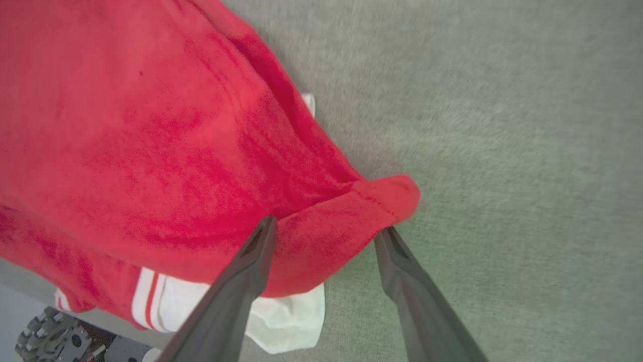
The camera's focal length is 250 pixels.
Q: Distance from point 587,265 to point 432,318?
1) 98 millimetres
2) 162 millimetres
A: 1) 98 millimetres
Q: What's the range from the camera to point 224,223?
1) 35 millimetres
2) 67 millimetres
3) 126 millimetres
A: 3) 126 millimetres
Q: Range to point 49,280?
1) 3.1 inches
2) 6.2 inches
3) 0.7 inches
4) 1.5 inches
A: 2) 6.2 inches
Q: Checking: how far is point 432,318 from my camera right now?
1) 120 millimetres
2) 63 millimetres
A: 2) 63 millimetres
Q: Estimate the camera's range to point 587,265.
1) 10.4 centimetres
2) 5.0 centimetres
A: 1) 10.4 centimetres
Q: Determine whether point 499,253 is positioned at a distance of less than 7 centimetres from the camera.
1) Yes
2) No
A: 2) No
